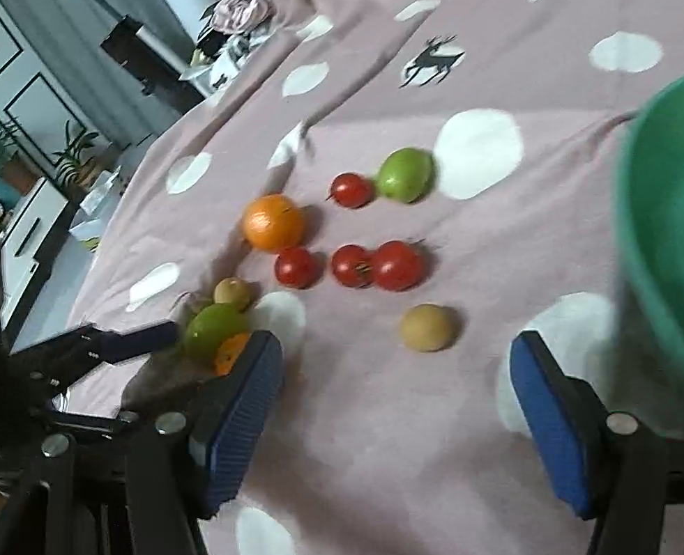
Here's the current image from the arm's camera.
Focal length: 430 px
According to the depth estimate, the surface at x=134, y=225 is 502 mm from the camera.
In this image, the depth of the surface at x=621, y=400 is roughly 141 mm.
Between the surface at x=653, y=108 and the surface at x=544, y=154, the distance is 94 mm.
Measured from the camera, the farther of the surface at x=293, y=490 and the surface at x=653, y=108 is the surface at x=293, y=490.
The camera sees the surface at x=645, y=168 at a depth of 151 mm.
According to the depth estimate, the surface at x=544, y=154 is 237 mm from the camera.
